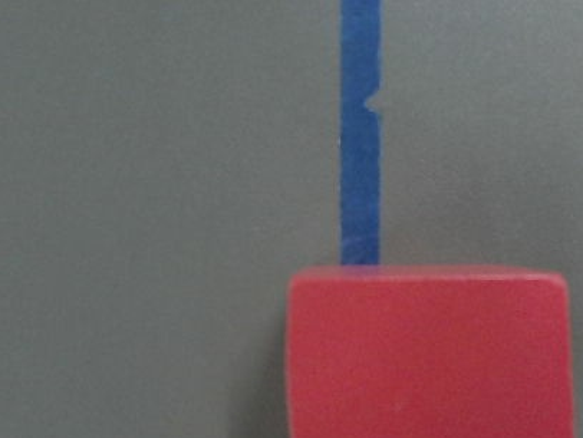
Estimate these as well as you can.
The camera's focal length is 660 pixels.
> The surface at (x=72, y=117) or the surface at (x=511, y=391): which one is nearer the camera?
The surface at (x=511, y=391).
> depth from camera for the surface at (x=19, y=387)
174 mm.
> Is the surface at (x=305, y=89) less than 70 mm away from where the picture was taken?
No.
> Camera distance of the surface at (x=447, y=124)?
167 mm.
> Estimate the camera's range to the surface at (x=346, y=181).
168 mm.
